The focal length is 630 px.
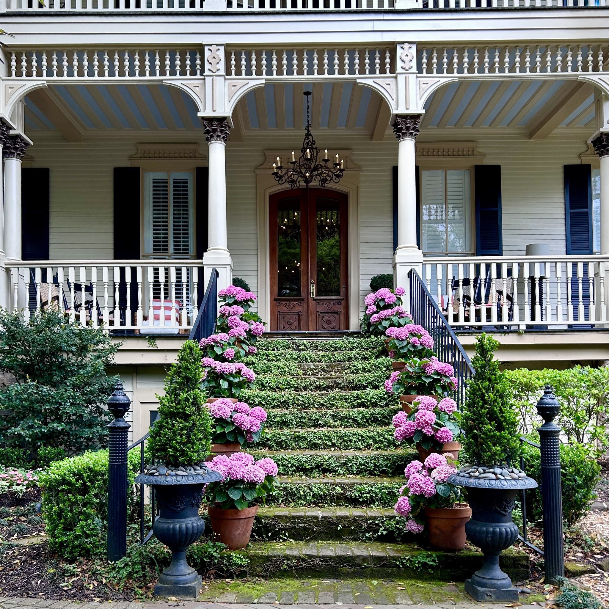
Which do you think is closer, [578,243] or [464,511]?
[464,511]

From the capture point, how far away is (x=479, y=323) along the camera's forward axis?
27.5 feet

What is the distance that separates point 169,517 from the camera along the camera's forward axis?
159 inches

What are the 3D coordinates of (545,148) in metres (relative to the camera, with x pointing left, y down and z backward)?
(-4.26, -2.75, -11.07)

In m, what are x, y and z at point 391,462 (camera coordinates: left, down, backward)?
(-0.76, 1.39, -5.52)

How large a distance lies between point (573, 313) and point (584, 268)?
4.46 ft

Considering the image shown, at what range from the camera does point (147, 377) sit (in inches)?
333

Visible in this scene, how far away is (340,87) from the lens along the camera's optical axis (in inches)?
373

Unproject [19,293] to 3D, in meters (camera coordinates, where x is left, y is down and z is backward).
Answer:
(3.85, -0.15, -8.46)

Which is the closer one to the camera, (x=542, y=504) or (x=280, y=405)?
(x=542, y=504)

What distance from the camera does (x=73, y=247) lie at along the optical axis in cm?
1090

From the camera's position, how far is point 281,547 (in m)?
4.57

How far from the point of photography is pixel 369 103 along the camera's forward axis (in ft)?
32.7

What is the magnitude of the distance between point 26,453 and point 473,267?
595 centimetres

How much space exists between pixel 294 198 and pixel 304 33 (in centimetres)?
333

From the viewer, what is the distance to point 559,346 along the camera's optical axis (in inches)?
331

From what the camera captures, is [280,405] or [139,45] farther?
[139,45]

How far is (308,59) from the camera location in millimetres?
9133

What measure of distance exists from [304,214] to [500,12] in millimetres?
4486

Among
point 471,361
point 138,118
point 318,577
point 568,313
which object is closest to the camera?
point 318,577

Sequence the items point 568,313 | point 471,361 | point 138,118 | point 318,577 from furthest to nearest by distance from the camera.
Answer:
point 138,118
point 568,313
point 471,361
point 318,577

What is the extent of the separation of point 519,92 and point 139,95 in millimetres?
5818

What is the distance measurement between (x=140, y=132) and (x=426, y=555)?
9.02m
